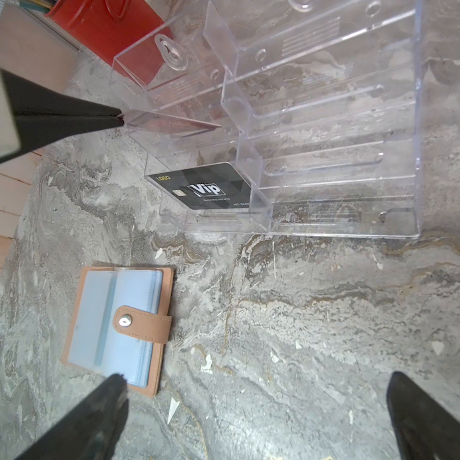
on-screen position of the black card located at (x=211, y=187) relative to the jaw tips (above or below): above
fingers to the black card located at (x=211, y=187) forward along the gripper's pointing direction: 136 millimeters
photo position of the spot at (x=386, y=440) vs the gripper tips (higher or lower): lower
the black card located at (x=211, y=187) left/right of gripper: left
